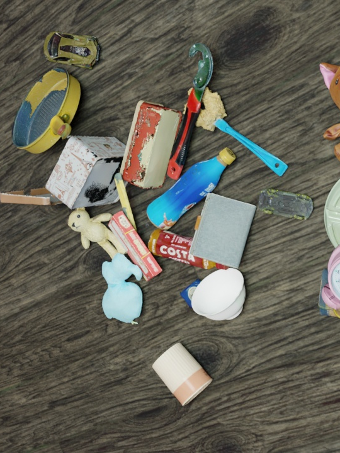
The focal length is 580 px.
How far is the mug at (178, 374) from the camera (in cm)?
123.0
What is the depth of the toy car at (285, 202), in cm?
110.8
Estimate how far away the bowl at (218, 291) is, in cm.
115.9
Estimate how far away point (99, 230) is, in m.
1.24
